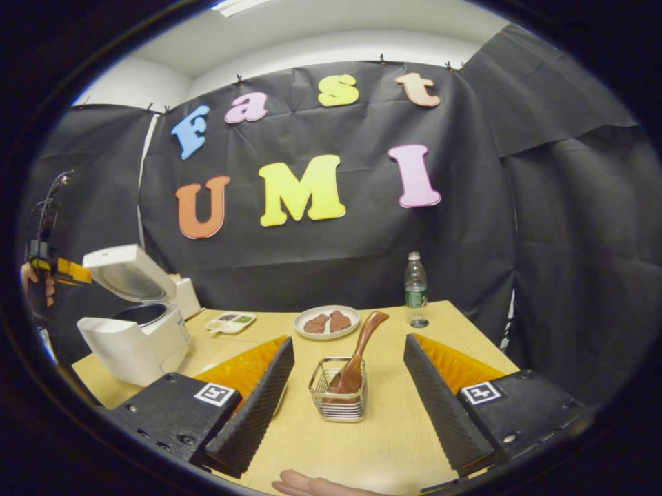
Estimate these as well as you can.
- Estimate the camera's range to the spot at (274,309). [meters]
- 0.887 m
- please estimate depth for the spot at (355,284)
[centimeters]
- 84.6 cm
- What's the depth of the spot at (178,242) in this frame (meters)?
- 0.903 m
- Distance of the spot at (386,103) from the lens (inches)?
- 31.5 in
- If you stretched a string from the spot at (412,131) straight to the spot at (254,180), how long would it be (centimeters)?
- 72.4 cm
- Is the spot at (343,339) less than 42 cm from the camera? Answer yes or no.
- No
